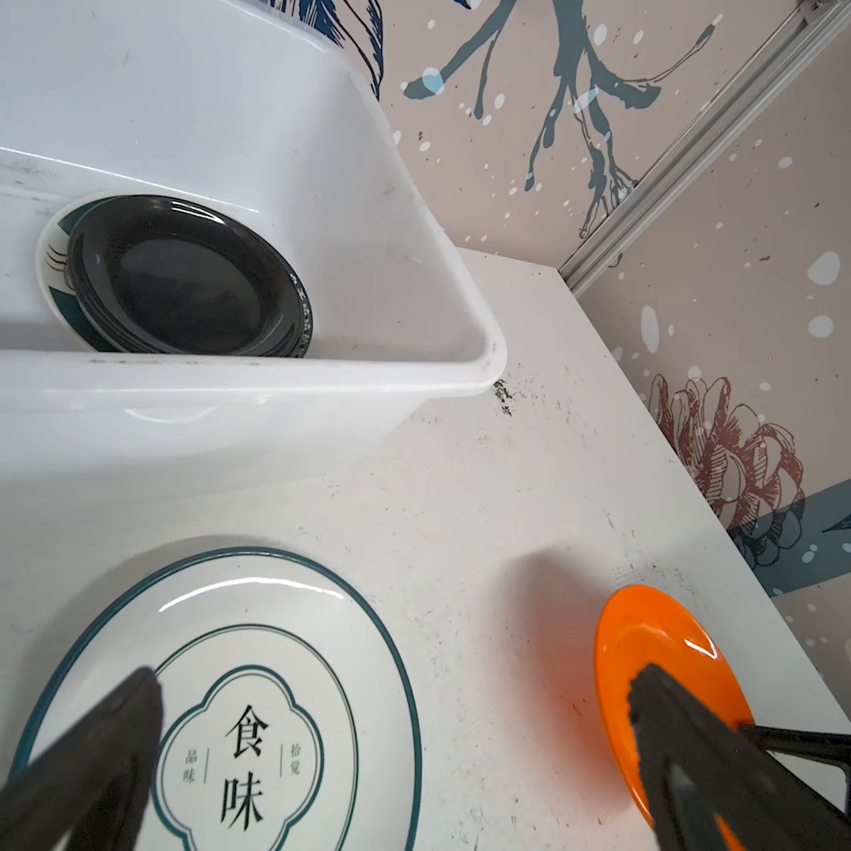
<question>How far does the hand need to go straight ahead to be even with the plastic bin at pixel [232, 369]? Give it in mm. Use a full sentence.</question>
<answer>The approach-axis offset between the TCP and the plastic bin at pixel [232, 369] is 93 millimetres.</answer>
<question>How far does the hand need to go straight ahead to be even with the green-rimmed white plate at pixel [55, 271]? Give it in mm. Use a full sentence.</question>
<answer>The approach-axis offset between the TCP and the green-rimmed white plate at pixel [55, 271] is 243 millimetres.</answer>
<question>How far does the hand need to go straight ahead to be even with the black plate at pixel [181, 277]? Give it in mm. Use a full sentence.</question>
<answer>The approach-axis offset between the TCP and the black plate at pixel [181, 277] is 286 millimetres.</answer>
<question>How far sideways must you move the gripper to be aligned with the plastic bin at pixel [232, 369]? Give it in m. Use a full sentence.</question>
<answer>The TCP must translate sideways to align with the plastic bin at pixel [232, 369], by 0.054 metres to the left.</answer>
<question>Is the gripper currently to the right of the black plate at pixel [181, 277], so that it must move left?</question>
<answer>yep</answer>
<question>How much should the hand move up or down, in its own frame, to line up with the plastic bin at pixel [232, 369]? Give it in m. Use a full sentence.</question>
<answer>The TCP, moving up or down in gripper coordinates to center on the plastic bin at pixel [232, 369], needs to go 0.027 metres up.</answer>
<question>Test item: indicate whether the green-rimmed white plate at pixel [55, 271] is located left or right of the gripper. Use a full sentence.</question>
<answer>The green-rimmed white plate at pixel [55, 271] lies to the gripper's left.</answer>
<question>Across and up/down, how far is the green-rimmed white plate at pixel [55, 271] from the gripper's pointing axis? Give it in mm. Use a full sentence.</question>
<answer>The alignment correction needed for the green-rimmed white plate at pixel [55, 271] in the gripper's frame is 206 millimetres to the left and 29 millimetres up.</answer>
